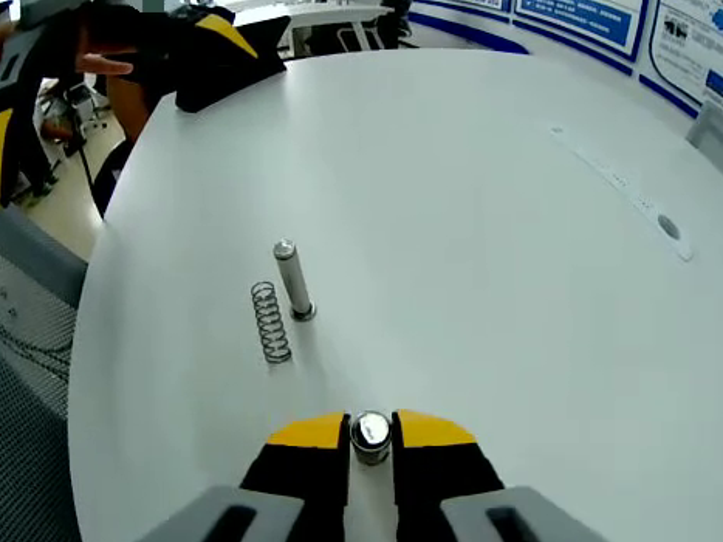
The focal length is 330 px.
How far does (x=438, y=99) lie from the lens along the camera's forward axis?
1.396 ft

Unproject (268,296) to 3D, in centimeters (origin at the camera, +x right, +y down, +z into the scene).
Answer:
(-5.9, 1.6, 20.3)

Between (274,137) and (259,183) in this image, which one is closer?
(259,183)

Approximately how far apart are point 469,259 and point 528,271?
46 millimetres

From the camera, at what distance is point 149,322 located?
0.196m

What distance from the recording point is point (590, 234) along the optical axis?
0.242 meters

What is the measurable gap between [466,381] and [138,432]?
19.8 cm

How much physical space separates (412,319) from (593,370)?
127 millimetres

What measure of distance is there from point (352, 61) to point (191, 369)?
2.111 ft

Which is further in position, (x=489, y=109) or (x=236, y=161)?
(x=489, y=109)

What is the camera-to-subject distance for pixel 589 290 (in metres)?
0.204

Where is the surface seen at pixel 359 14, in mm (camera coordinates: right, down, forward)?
(-25, -1584, 1573)

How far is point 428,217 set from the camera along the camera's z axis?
256mm

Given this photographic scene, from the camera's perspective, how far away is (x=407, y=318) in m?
0.198

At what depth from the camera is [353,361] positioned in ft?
0.593

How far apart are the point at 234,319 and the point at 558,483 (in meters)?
0.217

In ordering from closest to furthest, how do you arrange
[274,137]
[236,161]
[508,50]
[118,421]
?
[118,421] → [236,161] → [274,137] → [508,50]

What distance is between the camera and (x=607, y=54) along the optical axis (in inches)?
50.90

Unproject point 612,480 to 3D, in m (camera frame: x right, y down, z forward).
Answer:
(0.143, 0.124, 0.117)

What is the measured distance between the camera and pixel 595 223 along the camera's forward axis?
25.2cm

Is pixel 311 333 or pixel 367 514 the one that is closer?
pixel 367 514

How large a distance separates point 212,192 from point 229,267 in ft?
0.350

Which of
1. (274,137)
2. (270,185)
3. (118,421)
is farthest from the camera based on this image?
(274,137)
